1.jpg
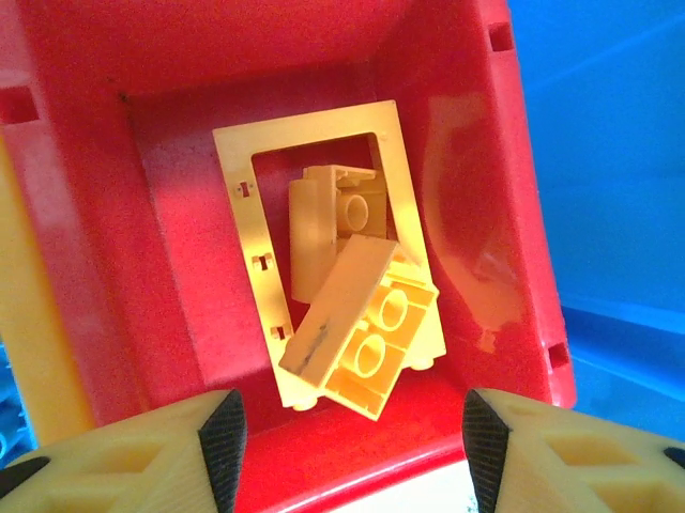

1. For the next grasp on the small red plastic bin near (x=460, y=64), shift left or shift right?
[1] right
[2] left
1
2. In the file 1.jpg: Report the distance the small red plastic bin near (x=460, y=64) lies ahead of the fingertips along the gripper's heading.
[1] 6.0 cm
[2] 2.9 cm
1
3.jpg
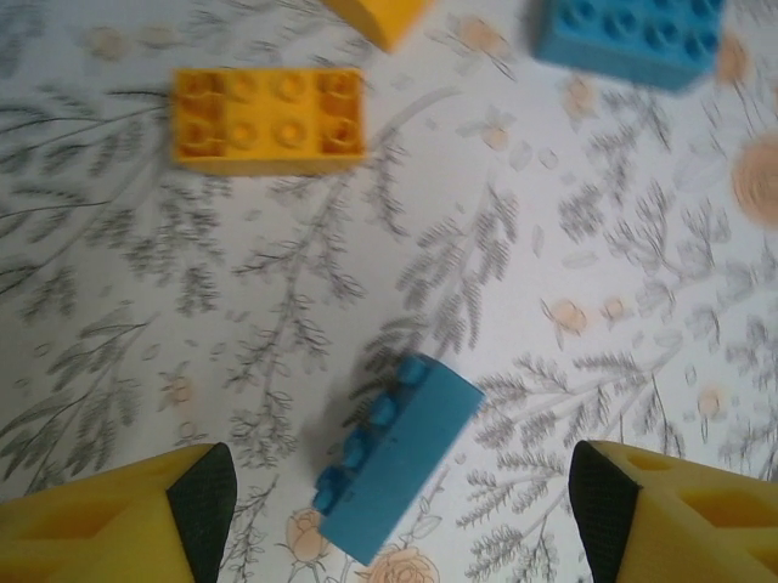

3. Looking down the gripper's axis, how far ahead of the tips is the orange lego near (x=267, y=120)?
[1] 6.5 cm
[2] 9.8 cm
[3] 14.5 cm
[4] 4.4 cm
2
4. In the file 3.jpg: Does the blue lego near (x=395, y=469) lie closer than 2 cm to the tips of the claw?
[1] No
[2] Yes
1
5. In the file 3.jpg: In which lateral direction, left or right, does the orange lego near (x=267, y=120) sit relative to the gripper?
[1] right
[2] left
2
